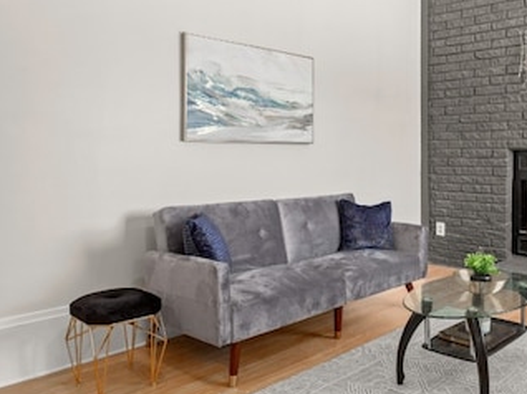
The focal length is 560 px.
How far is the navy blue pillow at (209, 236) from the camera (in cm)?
296.1
